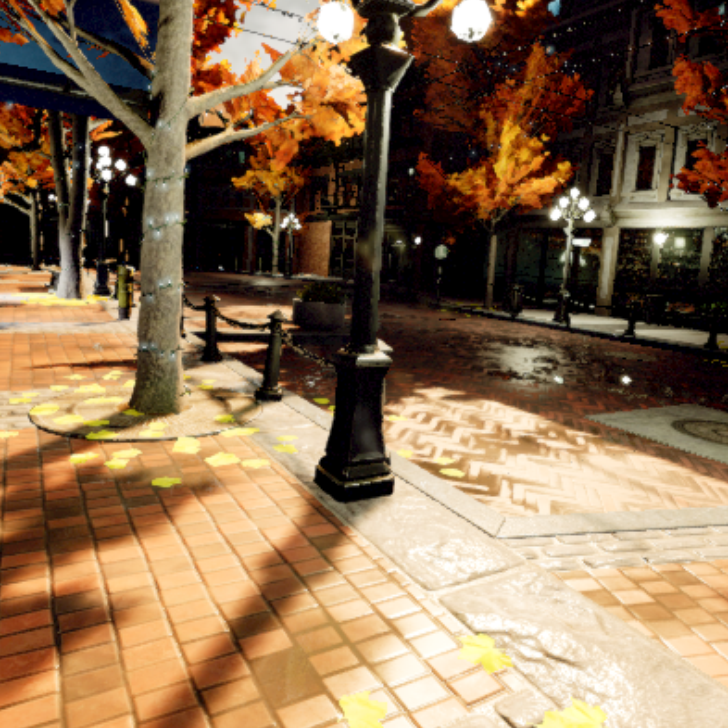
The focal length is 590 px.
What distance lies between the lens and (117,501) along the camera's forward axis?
3471 mm

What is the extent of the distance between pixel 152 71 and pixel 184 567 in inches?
158

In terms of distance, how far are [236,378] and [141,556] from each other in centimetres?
389

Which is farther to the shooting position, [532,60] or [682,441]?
[532,60]

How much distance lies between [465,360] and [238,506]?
6.84m

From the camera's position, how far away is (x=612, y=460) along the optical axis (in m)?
5.08

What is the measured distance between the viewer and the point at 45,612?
2.44 meters

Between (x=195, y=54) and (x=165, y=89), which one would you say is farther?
(x=195, y=54)

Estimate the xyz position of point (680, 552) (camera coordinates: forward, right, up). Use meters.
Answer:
(3.15, 1.69, -1.00)

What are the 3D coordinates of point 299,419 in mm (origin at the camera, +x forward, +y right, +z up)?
(5235, -552, -470)

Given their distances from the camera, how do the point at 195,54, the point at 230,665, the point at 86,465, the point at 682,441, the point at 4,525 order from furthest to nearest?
the point at 195,54
the point at 682,441
the point at 86,465
the point at 4,525
the point at 230,665

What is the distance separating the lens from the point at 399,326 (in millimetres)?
14009

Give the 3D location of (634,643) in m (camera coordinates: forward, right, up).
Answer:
(2.38, 1.08, -1.10)

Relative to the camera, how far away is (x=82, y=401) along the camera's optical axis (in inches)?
211

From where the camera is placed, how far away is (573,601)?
265 centimetres

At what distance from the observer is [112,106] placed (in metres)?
4.60

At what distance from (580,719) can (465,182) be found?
56.2 ft

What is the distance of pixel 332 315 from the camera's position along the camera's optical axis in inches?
439

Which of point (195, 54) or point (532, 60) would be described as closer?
point (195, 54)

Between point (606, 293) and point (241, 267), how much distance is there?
28.5 m

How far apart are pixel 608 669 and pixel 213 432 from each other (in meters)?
3.29

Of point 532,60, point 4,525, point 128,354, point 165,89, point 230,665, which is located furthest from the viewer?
point 532,60

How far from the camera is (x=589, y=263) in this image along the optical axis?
20454 millimetres
